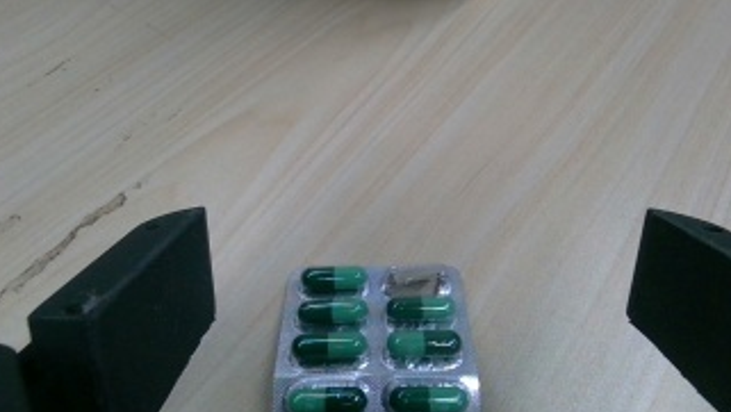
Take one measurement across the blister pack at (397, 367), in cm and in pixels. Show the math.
Actual span ≈ 5.9 cm
Endpoints: (276, 367), (477, 367)
Span in pixels = 477 − 276 = 201 px
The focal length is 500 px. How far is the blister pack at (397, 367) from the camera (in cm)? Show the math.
Distance from the camera = focal length × actual span ÷ span in pixels = 500 × 5.9 ÷ 201 = 14.7 cm
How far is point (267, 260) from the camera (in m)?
0.17
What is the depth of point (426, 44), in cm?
23.3
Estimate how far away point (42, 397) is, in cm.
6.1
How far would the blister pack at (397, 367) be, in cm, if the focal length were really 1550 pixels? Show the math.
Distance from the camera = focal length × actual span ÷ span in pixels = 1550 × 5.9 ÷ 201 = 45.5 cm
